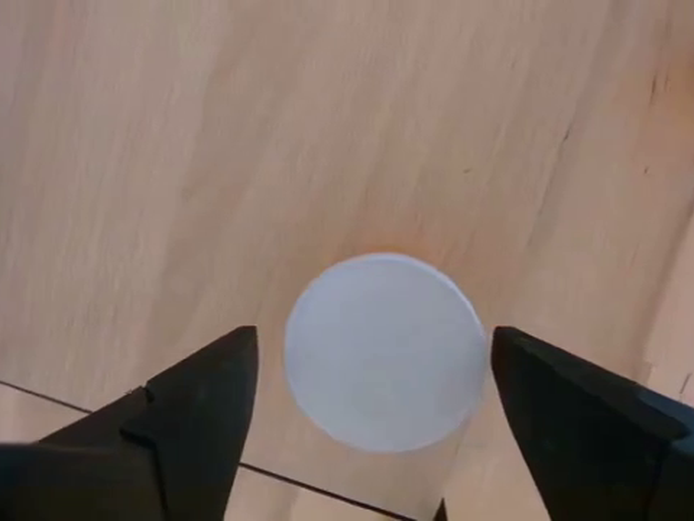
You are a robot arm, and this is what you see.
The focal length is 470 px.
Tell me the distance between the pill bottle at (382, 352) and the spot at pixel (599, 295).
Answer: Somewhere around 14.8 centimetres.
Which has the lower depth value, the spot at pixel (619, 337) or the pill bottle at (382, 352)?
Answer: I'd say the pill bottle at (382, 352).
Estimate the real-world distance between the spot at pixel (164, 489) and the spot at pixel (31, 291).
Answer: Around 21.5 centimetres.
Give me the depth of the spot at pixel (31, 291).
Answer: Roughly 22.7 centimetres.
